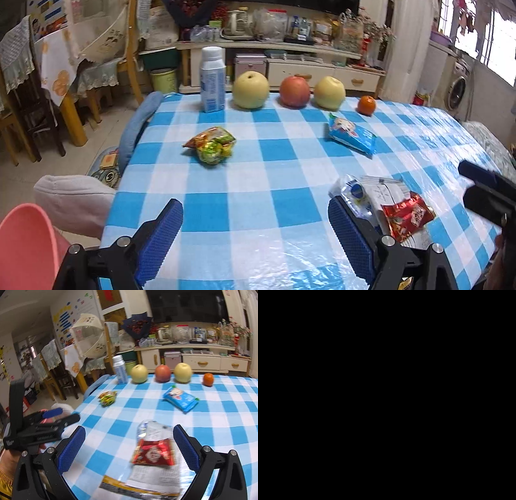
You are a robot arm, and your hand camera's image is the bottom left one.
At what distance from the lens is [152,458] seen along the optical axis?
0.153 metres

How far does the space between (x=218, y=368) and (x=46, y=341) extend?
581.1cm

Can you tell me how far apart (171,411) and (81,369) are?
1.595m

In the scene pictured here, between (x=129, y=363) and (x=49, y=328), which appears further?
(x=49, y=328)

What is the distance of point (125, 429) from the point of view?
0.287 metres

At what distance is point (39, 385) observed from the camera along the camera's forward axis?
259.4 cm

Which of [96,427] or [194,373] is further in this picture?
[194,373]

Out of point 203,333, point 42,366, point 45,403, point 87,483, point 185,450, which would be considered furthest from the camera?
point 45,403

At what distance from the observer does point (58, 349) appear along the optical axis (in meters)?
1.087

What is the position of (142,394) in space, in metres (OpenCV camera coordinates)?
(0.051, -0.004, 0.414)

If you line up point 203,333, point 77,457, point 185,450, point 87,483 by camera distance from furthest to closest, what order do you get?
1. point 203,333
2. point 77,457
3. point 87,483
4. point 185,450

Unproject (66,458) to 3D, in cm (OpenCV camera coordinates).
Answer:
(-5.0, 5.0, 6.6)

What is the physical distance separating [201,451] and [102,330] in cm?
152.5

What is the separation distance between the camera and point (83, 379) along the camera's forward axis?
57.87 inches

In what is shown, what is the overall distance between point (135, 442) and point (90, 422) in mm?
174

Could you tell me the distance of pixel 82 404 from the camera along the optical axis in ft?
1.499

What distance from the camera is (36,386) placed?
2.496m

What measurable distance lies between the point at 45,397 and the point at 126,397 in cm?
263.6

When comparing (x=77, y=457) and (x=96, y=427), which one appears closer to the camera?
(x=77, y=457)

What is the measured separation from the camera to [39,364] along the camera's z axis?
49.71 inches

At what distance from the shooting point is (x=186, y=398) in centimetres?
29.5

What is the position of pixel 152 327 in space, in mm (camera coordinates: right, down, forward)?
(333, -967, 1321)

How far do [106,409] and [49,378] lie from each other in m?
1.699
